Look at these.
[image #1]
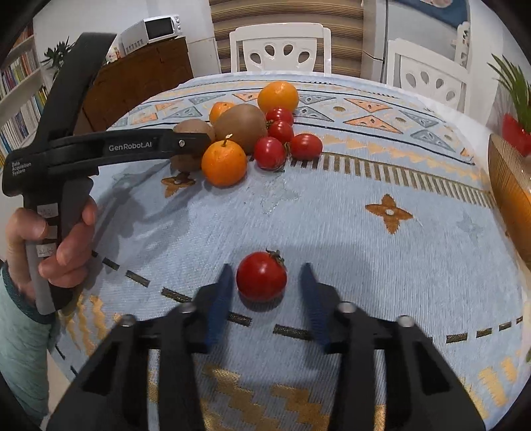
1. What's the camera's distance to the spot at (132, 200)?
About 7.2 in
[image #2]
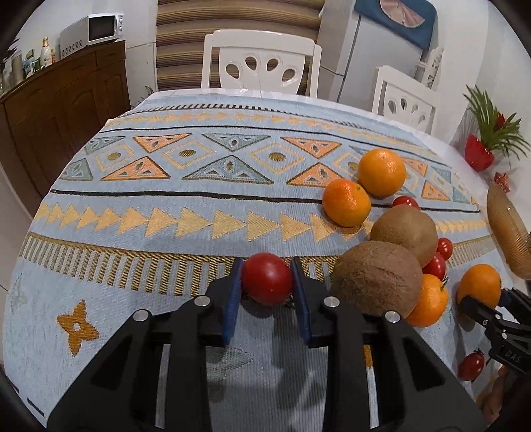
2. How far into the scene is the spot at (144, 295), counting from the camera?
About 4.3 in
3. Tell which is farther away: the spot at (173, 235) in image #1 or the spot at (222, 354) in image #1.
The spot at (173, 235) in image #1
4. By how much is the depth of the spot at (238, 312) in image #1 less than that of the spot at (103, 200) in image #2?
1.5 in
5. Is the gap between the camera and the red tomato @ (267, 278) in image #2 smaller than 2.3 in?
No
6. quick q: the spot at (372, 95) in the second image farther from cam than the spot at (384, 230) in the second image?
Yes
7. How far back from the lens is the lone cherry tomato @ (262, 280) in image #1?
About 4.0 in
